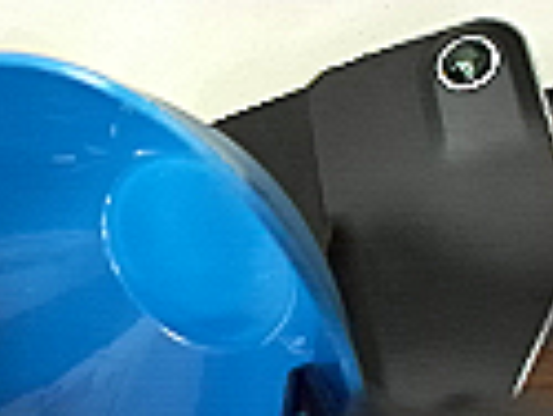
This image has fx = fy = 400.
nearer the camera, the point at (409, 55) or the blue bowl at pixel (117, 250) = The blue bowl at pixel (117, 250).
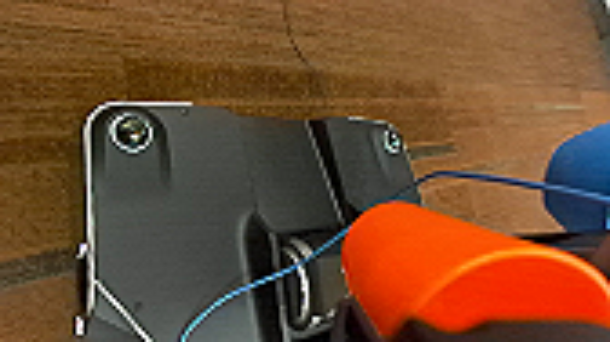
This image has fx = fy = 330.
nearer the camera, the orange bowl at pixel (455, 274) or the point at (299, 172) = The orange bowl at pixel (455, 274).
